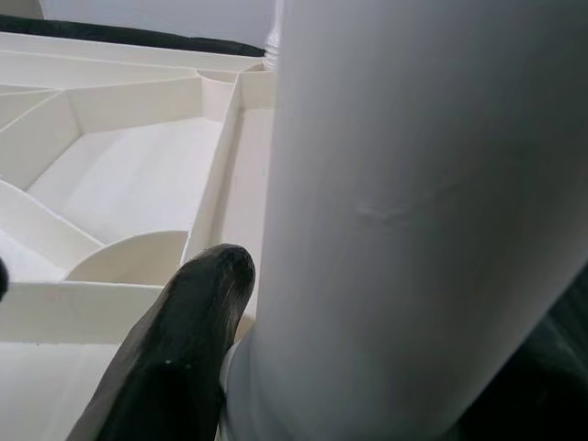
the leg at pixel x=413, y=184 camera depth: 5cm
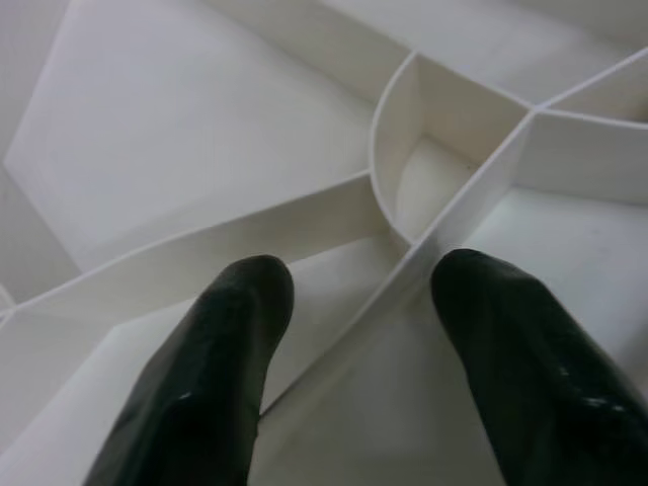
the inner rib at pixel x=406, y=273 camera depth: 11cm
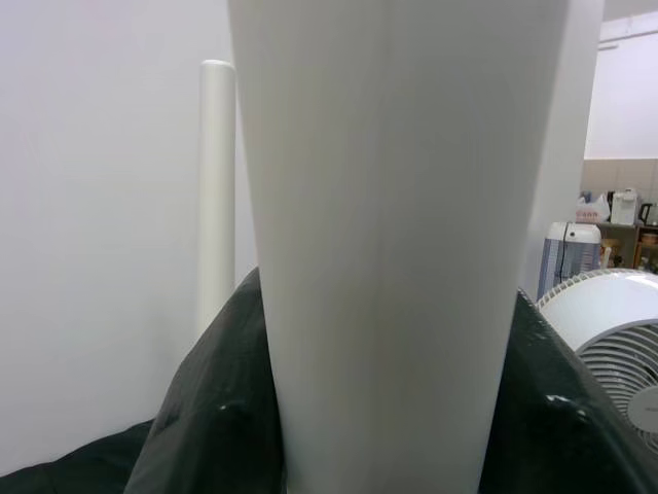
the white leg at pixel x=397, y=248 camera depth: 6cm
